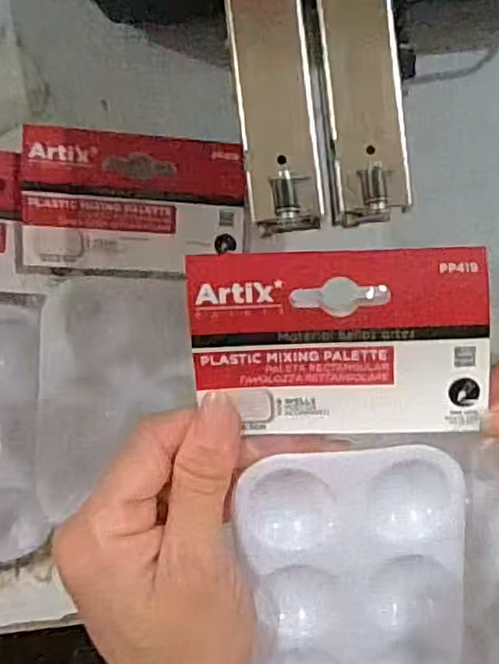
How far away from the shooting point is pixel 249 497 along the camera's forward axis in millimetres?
244

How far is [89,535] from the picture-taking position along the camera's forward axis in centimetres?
22.0

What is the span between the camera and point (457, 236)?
1.099 feet

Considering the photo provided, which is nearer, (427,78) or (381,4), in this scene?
(381,4)

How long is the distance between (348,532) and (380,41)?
0.174m

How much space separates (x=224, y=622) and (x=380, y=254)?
13.1 cm

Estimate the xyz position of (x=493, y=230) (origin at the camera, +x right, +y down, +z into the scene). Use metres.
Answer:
(0.128, -0.053, 0.336)

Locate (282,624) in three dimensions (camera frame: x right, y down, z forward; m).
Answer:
(0.014, 0.113, 0.261)

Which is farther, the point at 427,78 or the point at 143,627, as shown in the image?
the point at 427,78

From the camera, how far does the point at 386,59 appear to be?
0.735ft

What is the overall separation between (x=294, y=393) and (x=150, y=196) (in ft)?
0.478

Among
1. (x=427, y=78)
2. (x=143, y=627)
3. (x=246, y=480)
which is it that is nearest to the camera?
(x=143, y=627)

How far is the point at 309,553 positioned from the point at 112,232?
177mm

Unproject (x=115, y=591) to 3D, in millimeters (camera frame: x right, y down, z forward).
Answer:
(-39, 81, 219)

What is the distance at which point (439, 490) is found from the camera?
0.238 m

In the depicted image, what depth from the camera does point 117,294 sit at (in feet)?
1.116

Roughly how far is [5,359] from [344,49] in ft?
0.688

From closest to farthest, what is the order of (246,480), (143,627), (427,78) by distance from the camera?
(143,627) → (246,480) → (427,78)

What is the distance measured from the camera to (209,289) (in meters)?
0.224

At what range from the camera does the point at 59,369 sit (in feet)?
1.113

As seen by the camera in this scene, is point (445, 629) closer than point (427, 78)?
Yes

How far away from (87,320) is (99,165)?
73 millimetres

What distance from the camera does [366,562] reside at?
0.249 metres
